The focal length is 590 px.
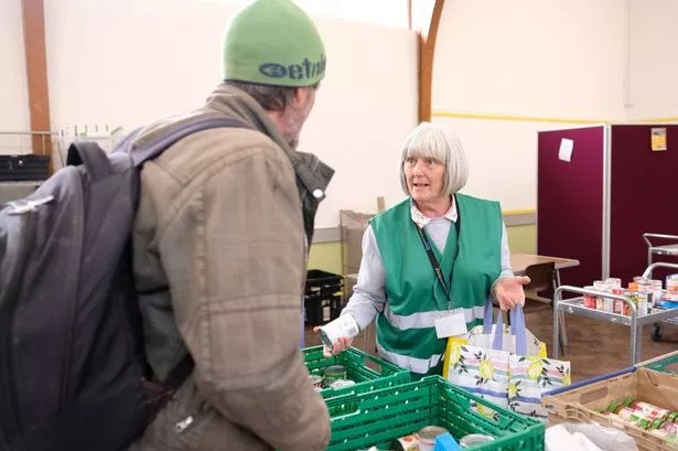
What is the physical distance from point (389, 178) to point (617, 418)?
14.5ft

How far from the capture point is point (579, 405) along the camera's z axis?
55.6 inches

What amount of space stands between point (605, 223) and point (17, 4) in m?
4.87

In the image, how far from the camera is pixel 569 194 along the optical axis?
5371 mm

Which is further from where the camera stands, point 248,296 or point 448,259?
point 448,259

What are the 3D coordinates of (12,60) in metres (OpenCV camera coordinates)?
(-2.25, -1.14, 4.07)

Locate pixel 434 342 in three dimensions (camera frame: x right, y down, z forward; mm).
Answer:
(284, 346, 1746)

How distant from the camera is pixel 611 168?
16.6 feet

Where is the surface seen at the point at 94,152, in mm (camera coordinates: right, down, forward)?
(-312, -93, 752)

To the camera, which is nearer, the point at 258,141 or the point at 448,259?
the point at 258,141

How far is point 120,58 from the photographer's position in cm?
441

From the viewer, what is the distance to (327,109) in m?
5.34

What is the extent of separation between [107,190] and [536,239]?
5.56 meters

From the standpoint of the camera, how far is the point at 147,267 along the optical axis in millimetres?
740

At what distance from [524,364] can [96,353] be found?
1073 mm

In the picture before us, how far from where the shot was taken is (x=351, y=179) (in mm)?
5512

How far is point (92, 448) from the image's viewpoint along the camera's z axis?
0.73m

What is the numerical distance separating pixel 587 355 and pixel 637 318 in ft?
5.30

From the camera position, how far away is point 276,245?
0.73 m

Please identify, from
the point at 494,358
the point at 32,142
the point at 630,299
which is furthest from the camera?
the point at 32,142

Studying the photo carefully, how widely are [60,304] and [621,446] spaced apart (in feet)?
3.79

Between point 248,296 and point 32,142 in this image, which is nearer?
point 248,296

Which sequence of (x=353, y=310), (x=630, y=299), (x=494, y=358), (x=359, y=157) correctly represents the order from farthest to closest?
(x=359, y=157) → (x=630, y=299) → (x=353, y=310) → (x=494, y=358)
